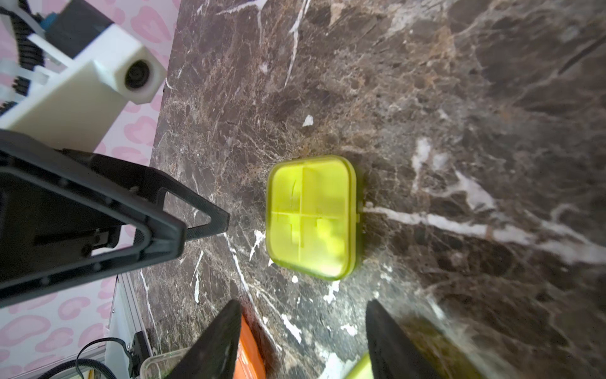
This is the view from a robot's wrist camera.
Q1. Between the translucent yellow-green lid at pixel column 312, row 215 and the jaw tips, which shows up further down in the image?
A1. the jaw tips

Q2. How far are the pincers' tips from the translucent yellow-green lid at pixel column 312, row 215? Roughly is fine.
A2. 5 centimeters

